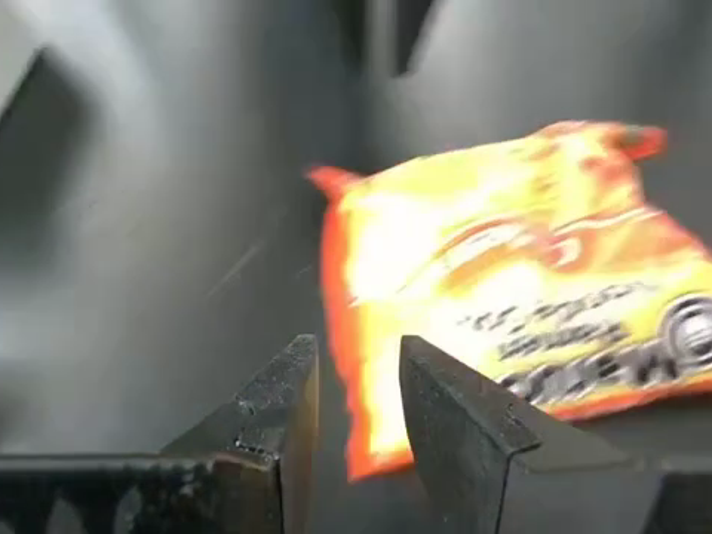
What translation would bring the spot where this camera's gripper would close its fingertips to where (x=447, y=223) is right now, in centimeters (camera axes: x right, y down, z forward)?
(3.1, -3.6, 6.3)

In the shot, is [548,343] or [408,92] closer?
[548,343]

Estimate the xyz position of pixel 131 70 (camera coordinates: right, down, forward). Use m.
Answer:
(-0.162, -0.142, 0.333)

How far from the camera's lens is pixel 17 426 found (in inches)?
8.01

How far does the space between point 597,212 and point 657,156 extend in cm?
8.6

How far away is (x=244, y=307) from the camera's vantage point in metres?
0.216

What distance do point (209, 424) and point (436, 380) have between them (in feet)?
0.126

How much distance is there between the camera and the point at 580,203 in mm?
166

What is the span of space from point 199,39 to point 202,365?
0.249 m

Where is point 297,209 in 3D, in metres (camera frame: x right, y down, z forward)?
(-0.030, -0.029, 0.241)

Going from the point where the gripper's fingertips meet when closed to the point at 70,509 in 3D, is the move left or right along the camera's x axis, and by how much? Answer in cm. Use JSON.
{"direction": "left", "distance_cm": 2.2}

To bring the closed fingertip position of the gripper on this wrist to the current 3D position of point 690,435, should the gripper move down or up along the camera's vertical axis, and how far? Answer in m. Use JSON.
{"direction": "down", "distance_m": 0.035}

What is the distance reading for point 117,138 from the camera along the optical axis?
0.297 m

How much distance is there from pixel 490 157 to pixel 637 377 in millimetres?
87

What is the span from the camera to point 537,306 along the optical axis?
0.509ft

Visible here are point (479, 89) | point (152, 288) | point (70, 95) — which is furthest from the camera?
point (70, 95)

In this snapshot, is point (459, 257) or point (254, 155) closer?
point (459, 257)

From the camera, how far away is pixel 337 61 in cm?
29.5

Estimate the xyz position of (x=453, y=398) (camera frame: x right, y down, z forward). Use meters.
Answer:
(0.015, 0.020, 0.076)

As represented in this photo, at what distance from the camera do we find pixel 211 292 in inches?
8.79

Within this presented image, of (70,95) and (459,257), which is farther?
(70,95)

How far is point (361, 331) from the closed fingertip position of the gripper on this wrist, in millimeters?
58

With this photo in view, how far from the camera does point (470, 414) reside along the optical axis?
0.070m

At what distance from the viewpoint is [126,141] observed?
0.293 meters

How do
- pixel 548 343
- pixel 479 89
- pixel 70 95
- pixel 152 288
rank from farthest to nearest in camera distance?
pixel 70 95 → pixel 479 89 → pixel 152 288 → pixel 548 343

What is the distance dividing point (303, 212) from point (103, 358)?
0.118 m

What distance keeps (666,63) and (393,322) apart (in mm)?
203
